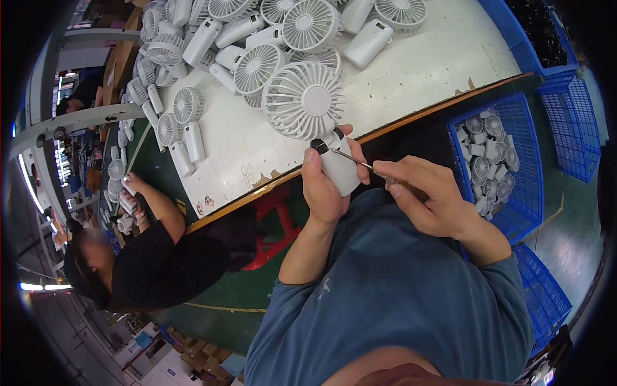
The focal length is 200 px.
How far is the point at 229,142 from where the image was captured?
38.9cm

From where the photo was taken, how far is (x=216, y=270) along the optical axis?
65.1 cm

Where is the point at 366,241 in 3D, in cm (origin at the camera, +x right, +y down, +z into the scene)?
(10.0, 9.3, 34.7)

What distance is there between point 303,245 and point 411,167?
0.21 meters

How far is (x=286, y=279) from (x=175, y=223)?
16.26 inches

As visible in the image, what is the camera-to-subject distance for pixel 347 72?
0.28 m

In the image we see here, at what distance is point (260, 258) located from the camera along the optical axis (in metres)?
0.92

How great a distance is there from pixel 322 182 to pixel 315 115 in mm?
79

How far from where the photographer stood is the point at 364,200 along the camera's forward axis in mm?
466

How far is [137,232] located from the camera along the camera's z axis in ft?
2.08

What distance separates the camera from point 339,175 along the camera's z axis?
0.25 meters

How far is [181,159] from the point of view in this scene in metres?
0.41

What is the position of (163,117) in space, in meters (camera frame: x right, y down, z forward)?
(-0.388, -0.191, 0.384)

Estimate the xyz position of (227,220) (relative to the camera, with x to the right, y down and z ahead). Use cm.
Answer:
(-32.0, 11.1, 69.3)

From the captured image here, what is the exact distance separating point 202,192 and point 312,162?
369 millimetres

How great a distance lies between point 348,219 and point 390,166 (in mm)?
242

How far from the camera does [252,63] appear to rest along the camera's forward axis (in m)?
0.23

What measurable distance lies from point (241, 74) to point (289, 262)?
0.34m
